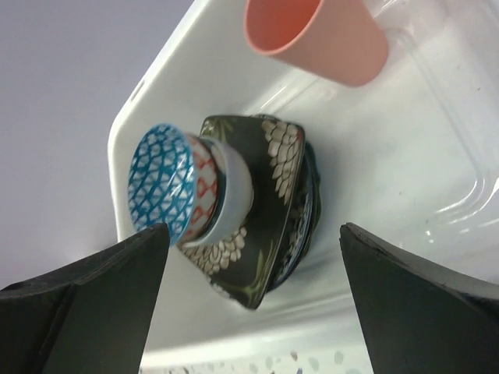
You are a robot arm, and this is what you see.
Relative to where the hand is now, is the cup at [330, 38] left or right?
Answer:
Looks like right.
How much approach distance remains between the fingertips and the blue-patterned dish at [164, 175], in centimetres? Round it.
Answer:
12cm ahead.
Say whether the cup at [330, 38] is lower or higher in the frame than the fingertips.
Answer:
In the frame, the cup at [330, 38] appears higher than the fingertips.
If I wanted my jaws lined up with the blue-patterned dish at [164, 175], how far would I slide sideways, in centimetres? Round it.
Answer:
9cm left, approximately.
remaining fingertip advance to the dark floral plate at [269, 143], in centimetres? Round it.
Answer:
The dark floral plate at [269, 143] is 17cm ahead.
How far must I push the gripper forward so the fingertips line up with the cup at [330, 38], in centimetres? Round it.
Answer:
Looks like 16cm.
